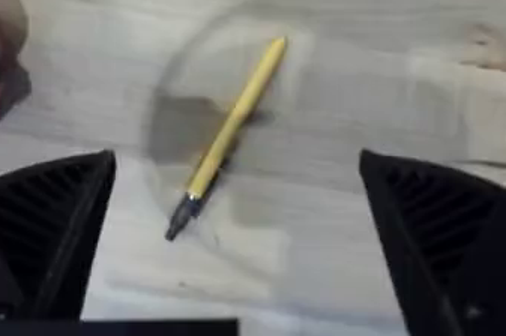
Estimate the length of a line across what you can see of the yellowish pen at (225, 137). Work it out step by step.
Actual size: about 14.8 cm
Opposite edges: (169, 240), (280, 37)
Apparent size = sqrt((280 - 169)^2 + (240 - 37)^2) = 231 px
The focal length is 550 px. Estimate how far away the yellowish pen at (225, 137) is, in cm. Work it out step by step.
Distance = focal length * actual size / apparent size = 550 * 14.8 / 231 = 35.2 cm
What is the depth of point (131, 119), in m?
0.349
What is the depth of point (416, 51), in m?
0.340
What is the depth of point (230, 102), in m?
0.346
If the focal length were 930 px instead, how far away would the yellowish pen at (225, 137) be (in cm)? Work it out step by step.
Distance = focal length * actual size / apparent size = 930 * 14.8 / 231 = 59.6 cm
